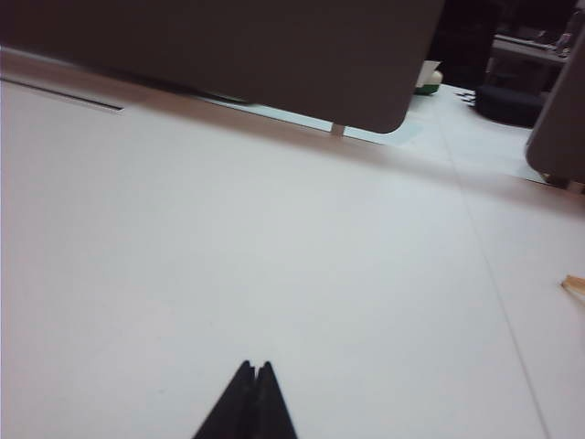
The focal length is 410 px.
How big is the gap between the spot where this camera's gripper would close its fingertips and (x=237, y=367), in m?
0.197

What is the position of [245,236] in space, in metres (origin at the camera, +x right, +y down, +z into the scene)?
(-0.052, 0.018, 0.414)

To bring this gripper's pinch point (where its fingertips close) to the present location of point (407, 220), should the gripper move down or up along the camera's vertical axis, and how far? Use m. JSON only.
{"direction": "up", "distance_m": 0.034}

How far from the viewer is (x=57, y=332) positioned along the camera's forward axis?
0.903 feet

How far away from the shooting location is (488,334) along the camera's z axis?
361mm

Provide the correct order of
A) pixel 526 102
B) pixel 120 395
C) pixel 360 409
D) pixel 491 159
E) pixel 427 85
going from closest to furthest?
pixel 120 395
pixel 360 409
pixel 491 159
pixel 526 102
pixel 427 85

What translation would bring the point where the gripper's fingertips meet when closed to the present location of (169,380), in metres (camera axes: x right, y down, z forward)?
(-0.071, 0.064, 0.166)

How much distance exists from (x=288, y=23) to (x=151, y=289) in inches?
19.39

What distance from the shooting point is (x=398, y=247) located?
455 mm

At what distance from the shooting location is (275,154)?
611mm

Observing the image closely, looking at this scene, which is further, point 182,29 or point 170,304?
point 182,29

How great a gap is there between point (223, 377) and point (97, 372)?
7.7 centimetres

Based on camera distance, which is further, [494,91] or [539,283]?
[494,91]

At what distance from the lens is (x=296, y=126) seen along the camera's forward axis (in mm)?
735

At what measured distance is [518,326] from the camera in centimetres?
37.8

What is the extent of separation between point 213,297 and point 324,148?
397 millimetres

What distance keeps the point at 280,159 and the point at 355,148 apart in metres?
0.162

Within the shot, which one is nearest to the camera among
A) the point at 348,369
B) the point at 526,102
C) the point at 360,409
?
the point at 360,409

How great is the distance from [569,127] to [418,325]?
503mm

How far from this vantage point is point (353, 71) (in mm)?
670

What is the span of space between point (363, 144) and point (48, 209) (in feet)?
1.632

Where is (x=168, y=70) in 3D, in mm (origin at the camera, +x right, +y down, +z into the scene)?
(-222, -254, 719)

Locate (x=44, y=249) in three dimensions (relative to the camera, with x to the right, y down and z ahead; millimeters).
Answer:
(-206, 25, 340)

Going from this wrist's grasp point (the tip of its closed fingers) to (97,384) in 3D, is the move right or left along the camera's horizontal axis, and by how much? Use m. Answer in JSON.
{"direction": "left", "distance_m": 0.111}

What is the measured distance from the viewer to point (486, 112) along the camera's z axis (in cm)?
104.8

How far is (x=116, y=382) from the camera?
0.832 feet

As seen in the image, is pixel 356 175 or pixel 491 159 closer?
pixel 356 175
